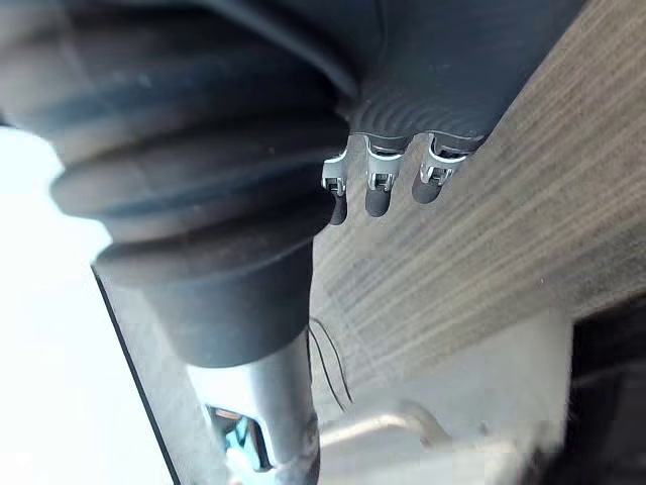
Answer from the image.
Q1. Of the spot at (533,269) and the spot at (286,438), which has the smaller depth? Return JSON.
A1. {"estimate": "spot at (286,438)"}

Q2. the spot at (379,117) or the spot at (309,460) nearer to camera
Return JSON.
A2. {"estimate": "spot at (379,117)"}

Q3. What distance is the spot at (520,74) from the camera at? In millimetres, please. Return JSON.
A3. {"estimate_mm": 86}

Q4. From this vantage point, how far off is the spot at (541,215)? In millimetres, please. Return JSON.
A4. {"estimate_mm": 562}

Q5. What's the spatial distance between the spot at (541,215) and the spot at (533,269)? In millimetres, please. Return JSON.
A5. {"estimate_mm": 108}

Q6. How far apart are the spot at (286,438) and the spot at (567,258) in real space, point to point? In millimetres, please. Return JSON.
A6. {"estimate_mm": 670}

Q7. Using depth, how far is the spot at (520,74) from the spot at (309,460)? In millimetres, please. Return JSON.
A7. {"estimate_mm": 148}

